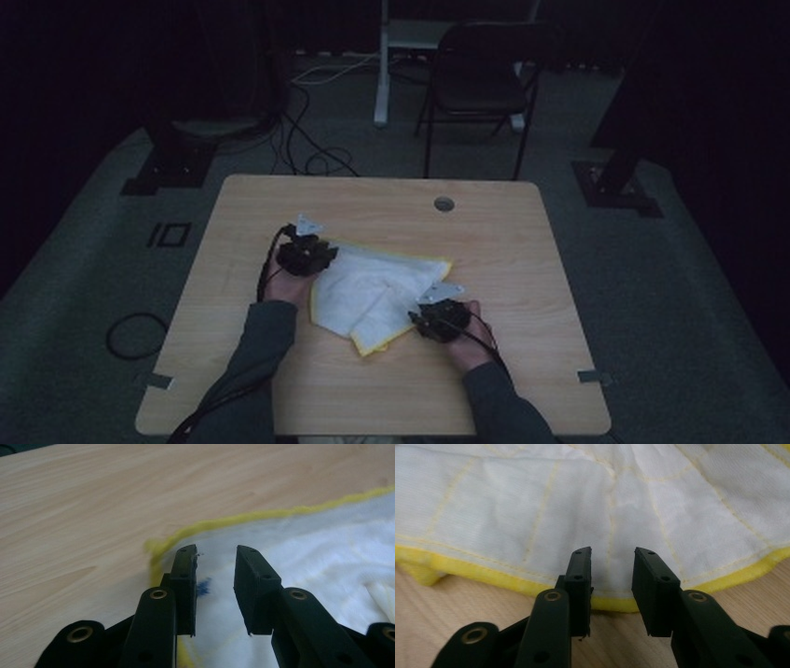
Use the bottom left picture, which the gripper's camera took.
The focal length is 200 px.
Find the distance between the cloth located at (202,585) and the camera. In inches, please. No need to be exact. Roughly 6 inches.
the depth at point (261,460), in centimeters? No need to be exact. 26 centimeters or so.
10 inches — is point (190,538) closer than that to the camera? Yes.
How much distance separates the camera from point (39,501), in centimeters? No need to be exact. It's 20 centimeters away.
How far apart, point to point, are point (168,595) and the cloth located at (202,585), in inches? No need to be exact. It comes to 4 inches.
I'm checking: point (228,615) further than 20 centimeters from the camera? No.
